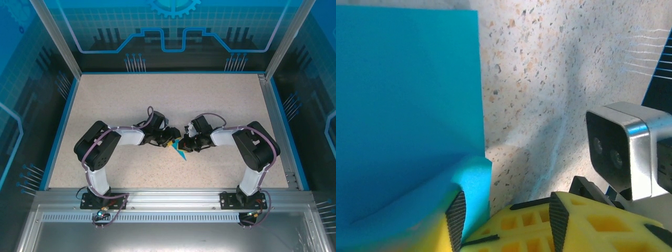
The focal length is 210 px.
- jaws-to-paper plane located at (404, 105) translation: left by 31 mm / up by 50 mm / back by 10 mm
